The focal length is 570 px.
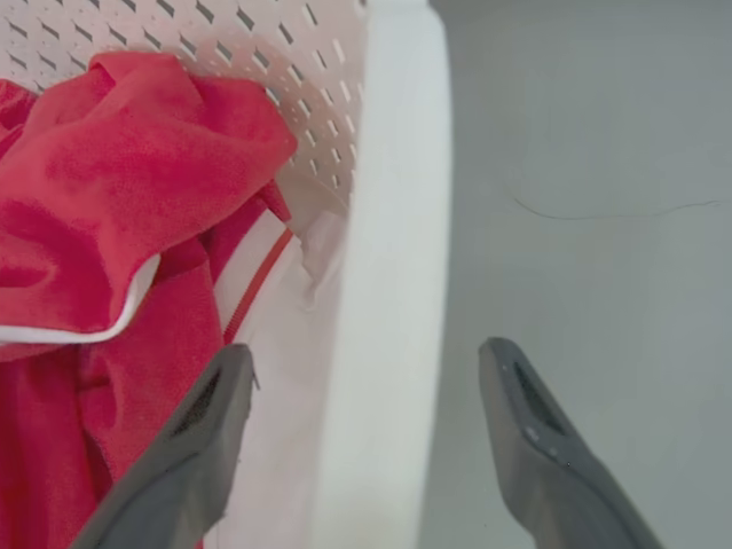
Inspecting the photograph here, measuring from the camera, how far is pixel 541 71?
20.8cm

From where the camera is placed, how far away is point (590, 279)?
19.5cm

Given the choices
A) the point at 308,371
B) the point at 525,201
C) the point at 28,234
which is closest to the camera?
the point at 28,234

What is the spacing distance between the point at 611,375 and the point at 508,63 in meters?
0.119

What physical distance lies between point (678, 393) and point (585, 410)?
1.20 inches

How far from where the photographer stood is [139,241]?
0.123 metres

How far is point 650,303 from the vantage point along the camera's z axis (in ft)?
0.628

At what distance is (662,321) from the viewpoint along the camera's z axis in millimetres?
190

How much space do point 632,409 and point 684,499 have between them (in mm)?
31

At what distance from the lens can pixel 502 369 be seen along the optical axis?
0.094 meters

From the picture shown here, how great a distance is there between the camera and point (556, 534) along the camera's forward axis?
74 millimetres

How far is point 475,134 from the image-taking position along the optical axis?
207 mm

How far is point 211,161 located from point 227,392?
0.209 feet

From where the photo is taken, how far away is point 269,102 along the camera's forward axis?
0.153 meters

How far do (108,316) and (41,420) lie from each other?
0.107 ft

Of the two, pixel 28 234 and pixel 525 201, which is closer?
pixel 28 234

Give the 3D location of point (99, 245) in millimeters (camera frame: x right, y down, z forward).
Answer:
(-59, -6, 123)

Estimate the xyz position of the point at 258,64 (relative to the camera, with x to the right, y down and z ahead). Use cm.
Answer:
(-2.9, -5.7, 14.9)

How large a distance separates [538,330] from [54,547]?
0.508 ft

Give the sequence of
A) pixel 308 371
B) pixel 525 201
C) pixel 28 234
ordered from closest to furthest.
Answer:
1. pixel 28 234
2. pixel 308 371
3. pixel 525 201

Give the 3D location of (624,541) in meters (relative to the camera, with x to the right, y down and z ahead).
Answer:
(0.031, 0.032, 0.068)

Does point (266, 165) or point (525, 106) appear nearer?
point (266, 165)
